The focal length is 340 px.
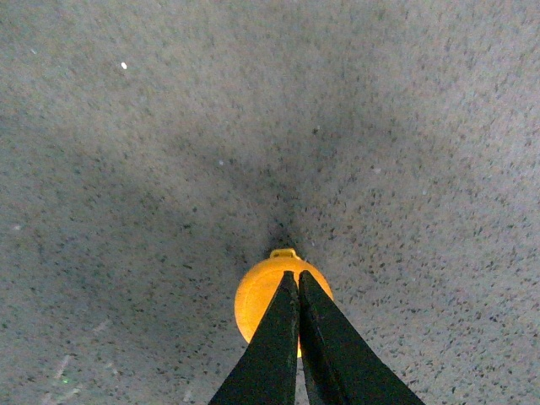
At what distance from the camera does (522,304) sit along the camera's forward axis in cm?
18.9

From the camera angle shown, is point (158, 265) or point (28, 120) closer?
point (158, 265)

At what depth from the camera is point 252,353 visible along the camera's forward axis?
0.219 ft

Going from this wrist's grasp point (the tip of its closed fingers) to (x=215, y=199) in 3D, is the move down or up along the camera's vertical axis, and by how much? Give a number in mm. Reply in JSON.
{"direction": "up", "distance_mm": 27}

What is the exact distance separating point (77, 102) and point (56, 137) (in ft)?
0.094

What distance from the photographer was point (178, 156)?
22.2cm

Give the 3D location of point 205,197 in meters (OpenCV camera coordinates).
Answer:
(-0.041, -0.006, 0.215)

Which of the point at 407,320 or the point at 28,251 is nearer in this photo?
the point at 407,320

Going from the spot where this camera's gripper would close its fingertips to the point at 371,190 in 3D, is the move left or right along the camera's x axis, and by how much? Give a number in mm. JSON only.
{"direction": "right", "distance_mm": 55}

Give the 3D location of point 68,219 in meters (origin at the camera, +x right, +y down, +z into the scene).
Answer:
(-0.133, 0.009, 0.220)

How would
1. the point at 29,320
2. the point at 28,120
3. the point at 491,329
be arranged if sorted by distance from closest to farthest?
1. the point at 491,329
2. the point at 29,320
3. the point at 28,120

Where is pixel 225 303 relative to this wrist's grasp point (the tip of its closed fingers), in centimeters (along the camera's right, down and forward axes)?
(-3.5, 3.6, 10.2)

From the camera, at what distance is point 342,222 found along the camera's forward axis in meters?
0.205

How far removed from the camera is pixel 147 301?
206mm

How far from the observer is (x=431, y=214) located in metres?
0.202

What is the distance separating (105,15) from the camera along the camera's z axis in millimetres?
247

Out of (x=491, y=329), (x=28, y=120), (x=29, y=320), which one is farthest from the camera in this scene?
(x=28, y=120)

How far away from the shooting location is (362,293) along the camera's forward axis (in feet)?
0.645

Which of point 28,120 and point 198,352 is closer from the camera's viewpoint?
point 198,352

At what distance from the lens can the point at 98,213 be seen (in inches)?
8.62

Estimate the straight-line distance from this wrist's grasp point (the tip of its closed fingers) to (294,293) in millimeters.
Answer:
13

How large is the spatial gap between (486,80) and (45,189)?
0.300 metres

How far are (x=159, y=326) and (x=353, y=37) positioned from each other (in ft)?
0.744

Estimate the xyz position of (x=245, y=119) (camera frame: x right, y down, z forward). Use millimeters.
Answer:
(-16, -58, 223)

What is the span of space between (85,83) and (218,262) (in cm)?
16.1

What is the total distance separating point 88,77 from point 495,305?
30.3 cm

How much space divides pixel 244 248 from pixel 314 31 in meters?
0.156
